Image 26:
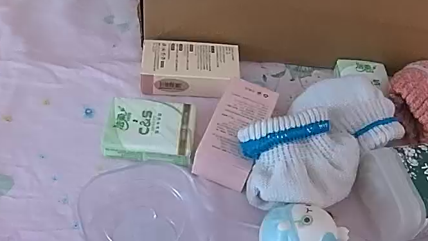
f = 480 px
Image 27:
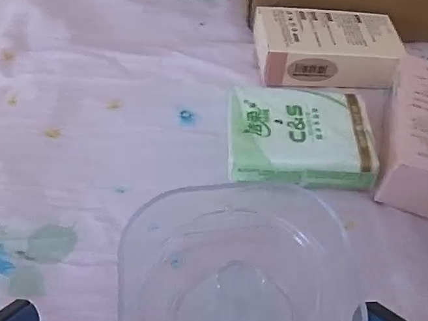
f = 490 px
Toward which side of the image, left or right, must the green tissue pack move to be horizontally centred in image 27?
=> Left.
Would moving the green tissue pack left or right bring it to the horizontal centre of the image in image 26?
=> Right.
